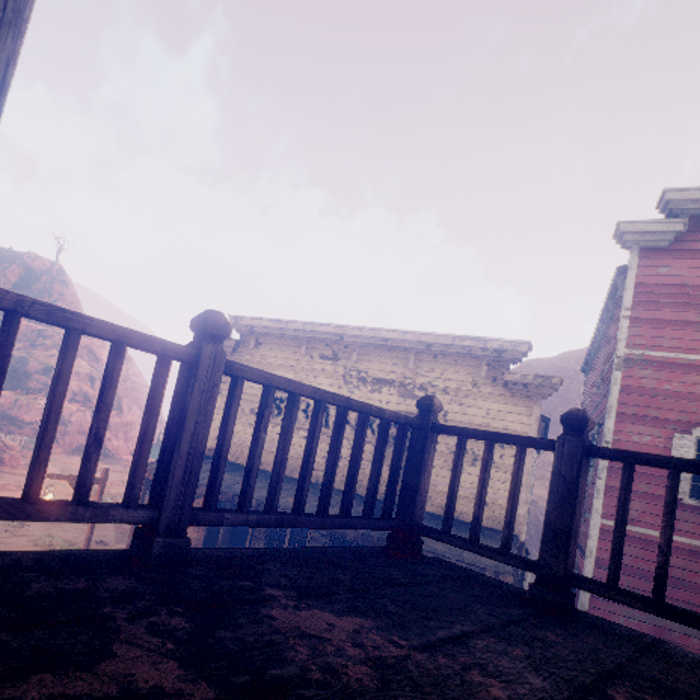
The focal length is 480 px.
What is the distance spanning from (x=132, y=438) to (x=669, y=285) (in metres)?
44.5

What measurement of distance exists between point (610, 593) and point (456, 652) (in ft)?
4.09

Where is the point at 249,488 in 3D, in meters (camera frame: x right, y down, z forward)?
(-0.51, 0.70, 2.32)

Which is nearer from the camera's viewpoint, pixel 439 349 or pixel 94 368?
pixel 439 349

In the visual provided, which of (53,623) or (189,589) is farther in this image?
(189,589)

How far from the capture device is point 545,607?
2.62 metres

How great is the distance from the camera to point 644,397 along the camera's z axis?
11.6 metres

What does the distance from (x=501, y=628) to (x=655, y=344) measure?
11719 millimetres

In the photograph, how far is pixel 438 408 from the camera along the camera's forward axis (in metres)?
3.51

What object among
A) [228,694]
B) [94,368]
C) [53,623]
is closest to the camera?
[228,694]

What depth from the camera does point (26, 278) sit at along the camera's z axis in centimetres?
5849

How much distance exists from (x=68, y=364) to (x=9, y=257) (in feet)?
239

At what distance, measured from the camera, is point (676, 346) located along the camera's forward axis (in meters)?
11.7

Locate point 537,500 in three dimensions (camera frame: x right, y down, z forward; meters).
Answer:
(12.94, 10.65, 34.25)

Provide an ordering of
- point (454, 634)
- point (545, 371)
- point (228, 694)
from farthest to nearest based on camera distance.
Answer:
1. point (545, 371)
2. point (454, 634)
3. point (228, 694)

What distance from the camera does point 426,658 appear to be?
1582 mm

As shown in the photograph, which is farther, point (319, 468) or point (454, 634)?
point (319, 468)

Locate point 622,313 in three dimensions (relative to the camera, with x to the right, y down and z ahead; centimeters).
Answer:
(643, -80, 1229)

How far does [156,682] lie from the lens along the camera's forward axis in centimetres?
106

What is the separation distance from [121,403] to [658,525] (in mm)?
45567

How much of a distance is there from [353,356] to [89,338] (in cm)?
5197

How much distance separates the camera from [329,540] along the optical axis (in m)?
13.1

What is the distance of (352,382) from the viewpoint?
14126 millimetres
